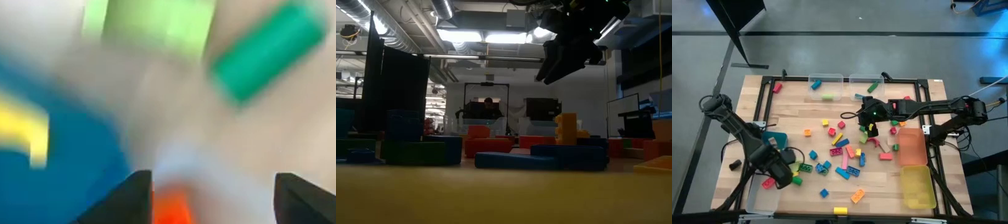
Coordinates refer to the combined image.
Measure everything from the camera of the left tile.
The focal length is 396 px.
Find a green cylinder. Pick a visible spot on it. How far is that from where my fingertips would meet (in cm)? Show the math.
Where the fingertips would meet: at (204, 191), depth ≈ 11.0 cm
Green cylinder: at (269, 47), depth ≈ 19.9 cm
Forward = object depth - fingertip depth = 19.9 - 11.0 = 8.9 cm
Right of the fingertips ≈ 4.1 cm
Down from the fingertips ≈ -5.6 cm
Straight-line distance = √(forward² + right² + down²) = √(8.9² + 4.1² + (-5.6)²) = 11.3 cm
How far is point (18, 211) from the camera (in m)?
0.251
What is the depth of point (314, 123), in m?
0.244
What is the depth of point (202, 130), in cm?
24.1
